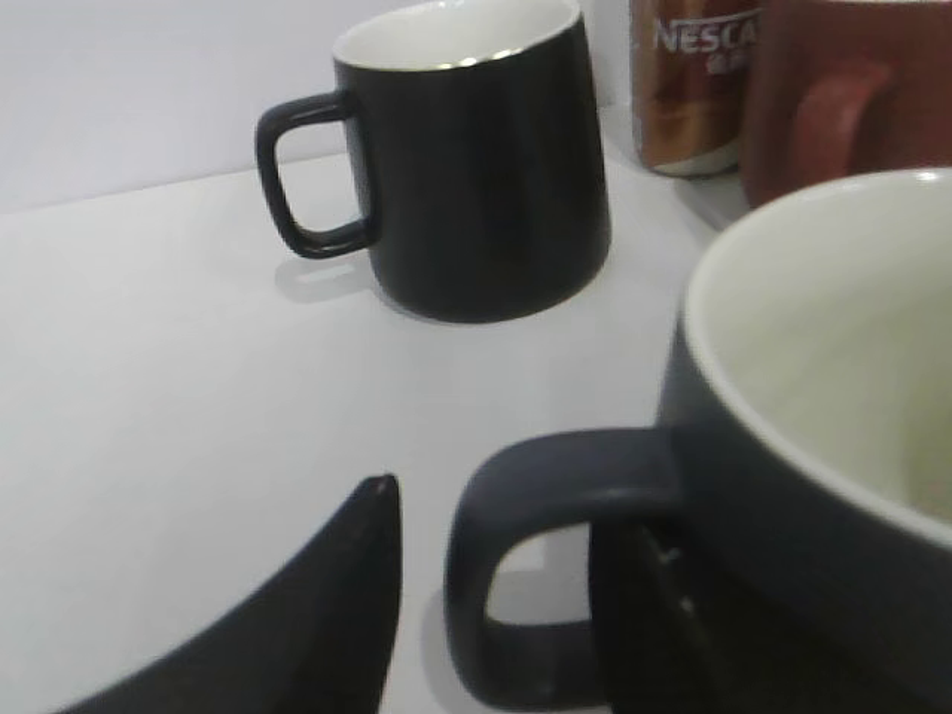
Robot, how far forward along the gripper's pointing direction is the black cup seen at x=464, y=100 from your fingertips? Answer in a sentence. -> The approach depth from the fingertips to the black cup seen at x=464, y=100 is about 11.5 centimeters.
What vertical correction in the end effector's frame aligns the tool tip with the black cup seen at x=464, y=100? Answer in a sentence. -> The up/down offset of the black cup seen at x=464, y=100 from the tool axis, in the tool frame, is 6.0 centimeters up.
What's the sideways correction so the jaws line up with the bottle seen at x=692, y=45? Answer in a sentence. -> Laterally, the bottle seen at x=692, y=45 lies away from the gripper tips by 7.9 centimeters right.
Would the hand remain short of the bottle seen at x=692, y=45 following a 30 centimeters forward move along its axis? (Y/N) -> N
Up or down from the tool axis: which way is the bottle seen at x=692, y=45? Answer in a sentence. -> For pointing at the bottle seen at x=692, y=45, the required vertical shift in gripper coordinates is up.
